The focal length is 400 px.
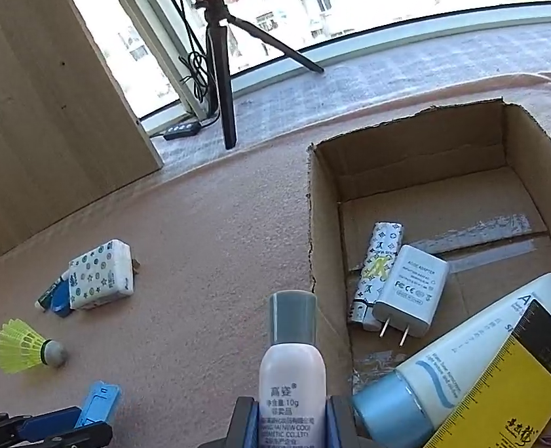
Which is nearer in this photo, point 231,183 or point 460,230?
point 460,230

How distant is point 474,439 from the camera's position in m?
0.158

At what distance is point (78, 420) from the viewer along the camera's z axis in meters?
0.258

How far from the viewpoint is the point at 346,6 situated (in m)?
0.564

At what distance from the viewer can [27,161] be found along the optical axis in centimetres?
54.7

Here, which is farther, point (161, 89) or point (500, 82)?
point (161, 89)

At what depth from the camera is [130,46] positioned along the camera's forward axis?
58.6 cm

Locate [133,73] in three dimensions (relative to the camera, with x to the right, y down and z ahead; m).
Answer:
(-0.235, -0.262, 0.624)

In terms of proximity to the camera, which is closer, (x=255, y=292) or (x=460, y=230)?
(x=460, y=230)

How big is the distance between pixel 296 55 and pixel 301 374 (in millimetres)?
521

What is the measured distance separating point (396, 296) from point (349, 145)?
134 millimetres

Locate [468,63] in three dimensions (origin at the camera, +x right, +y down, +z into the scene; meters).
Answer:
(0.245, -0.222, 0.461)

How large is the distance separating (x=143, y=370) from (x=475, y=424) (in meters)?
0.256

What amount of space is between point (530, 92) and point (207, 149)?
40.6 centimetres

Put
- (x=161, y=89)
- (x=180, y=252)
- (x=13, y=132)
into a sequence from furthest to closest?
(x=161, y=89), (x=13, y=132), (x=180, y=252)

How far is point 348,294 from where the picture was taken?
27.1cm

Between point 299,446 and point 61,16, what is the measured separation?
55.9 centimetres

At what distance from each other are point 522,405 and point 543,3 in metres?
0.676

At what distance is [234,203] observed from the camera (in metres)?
0.414

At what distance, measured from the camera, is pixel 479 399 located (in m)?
0.164

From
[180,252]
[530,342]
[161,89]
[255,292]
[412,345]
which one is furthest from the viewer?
[161,89]

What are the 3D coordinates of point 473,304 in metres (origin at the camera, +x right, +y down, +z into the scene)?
(0.126, 0.047, 0.232)

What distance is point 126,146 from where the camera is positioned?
0.536 metres
